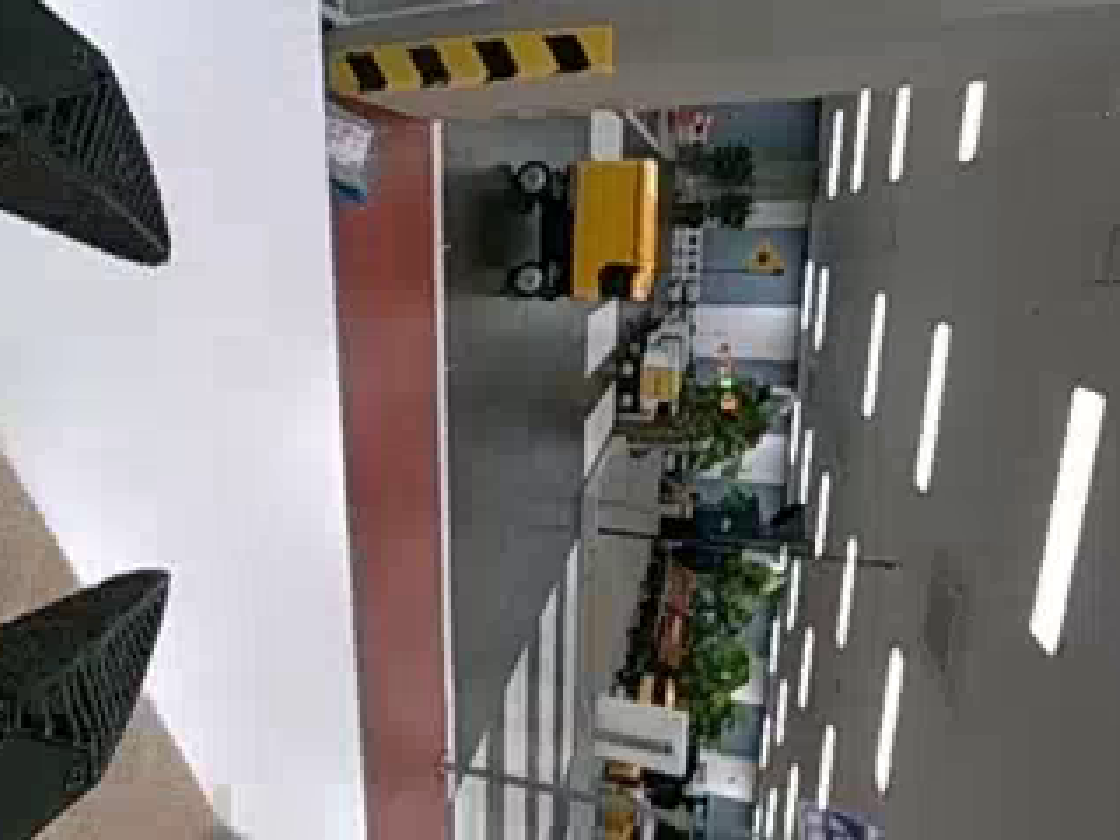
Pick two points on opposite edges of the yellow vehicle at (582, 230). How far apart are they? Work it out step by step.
Actual span ≈ 70.5 cm
Opposite edges: (582, 162), (582, 299)
Span in the image = 299 - 162 = 137 px
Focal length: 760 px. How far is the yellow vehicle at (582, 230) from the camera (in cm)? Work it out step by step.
Depth = focal length × actual span / span in the image = 760 × 70.5 / 137 = 391.1 cm
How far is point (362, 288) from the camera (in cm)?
249.2
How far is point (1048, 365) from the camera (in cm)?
386.7
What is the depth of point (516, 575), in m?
4.735
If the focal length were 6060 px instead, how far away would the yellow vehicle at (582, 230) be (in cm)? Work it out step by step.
Depth = focal length × actual span / span in the image = 6060 × 70.5 / 137 = 3118.5 cm
